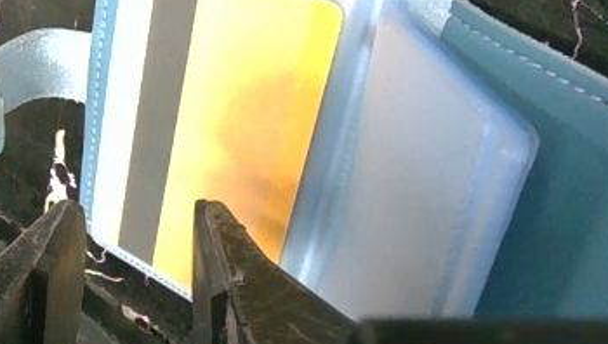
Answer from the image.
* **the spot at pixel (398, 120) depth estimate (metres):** 0.155
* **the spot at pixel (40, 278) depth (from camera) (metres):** 0.098
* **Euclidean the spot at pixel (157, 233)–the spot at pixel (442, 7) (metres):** 0.098
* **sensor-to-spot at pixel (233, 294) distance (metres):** 0.095
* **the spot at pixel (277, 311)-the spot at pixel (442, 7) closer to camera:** spot at pixel (277, 311)
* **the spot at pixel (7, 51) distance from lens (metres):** 0.193
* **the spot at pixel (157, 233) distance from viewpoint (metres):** 0.200
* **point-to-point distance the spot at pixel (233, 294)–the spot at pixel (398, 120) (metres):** 0.071
